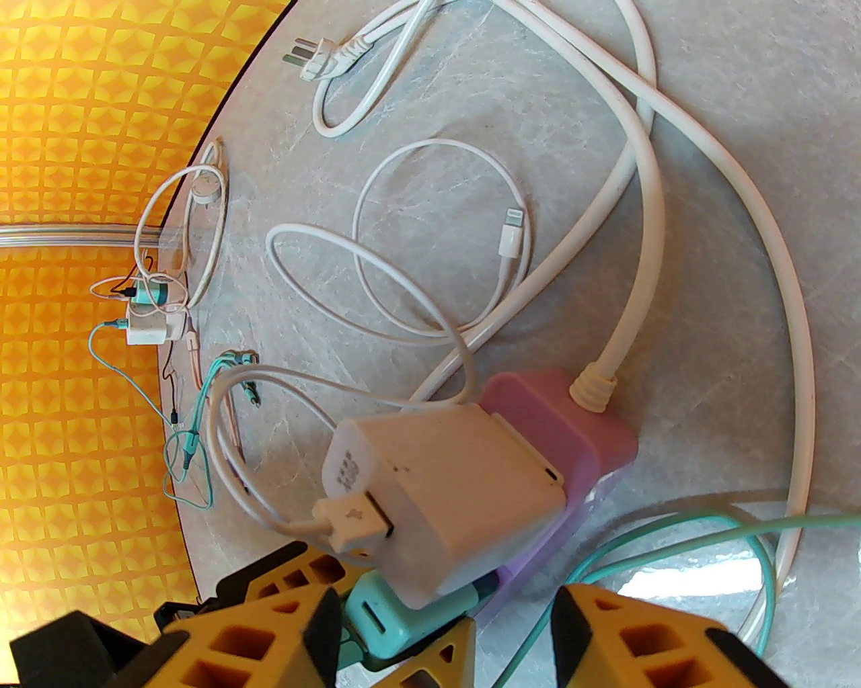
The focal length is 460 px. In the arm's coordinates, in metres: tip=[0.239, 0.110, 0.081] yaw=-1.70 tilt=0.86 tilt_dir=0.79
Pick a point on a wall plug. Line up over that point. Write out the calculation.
Wall plug: at (313, 63)
Where the gripper would land: (495, 567)
Offset right in the image ≈ -0.158 m
Offset up in the image ≈ 0.252 m
Image right, in the arm's axes = (cos(yaw), sin(yaw)) = (cos(-1.70), sin(-1.70)) = (-0.129, -0.992)
Image up, in the arm's axes = (-sin(yaw), cos(yaw)) = (0.992, -0.129)
Move = offset right * image right + offset up * image up = -0.158 * (-0.129, -0.992) + 0.252 * (0.992, -0.129) = (0.270, 0.124) m
New position = tip + move = (0.239, 0.110) + (0.270, 0.124) = (0.509, 0.234) m
Distance to move = sqrt(0.270^2 + 0.124^2) = 0.297 m
Lined up before moving (within 0.02 m)? 0.297 >= 0.02, so no
